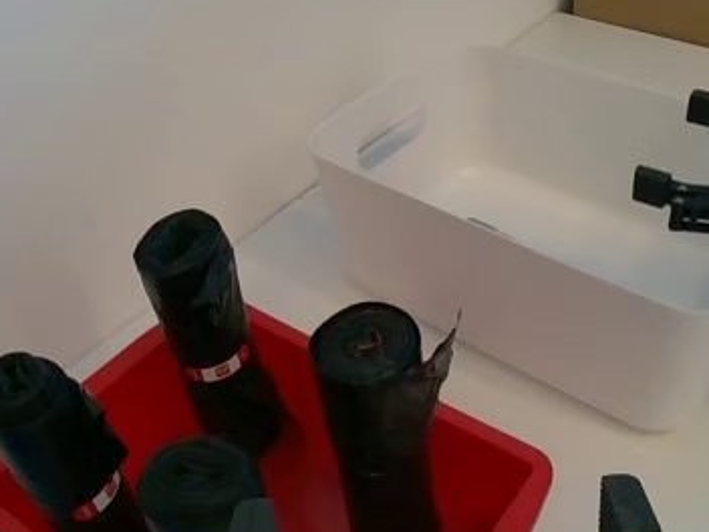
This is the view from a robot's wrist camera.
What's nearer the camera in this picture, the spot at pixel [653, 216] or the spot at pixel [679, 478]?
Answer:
the spot at pixel [679, 478]
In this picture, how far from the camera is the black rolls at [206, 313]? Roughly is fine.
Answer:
approx. 38 cm
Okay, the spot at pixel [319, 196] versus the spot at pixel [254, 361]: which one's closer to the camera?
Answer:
the spot at pixel [254, 361]
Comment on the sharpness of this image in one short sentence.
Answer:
The image is slightly soft and lacks fine detail.
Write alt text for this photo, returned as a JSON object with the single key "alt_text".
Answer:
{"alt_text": "Black rolls standing in a red bin beside an empty white container on a white surface."}
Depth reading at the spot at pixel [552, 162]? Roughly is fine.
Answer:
approx. 63 cm
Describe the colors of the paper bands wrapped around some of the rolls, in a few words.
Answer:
red and white
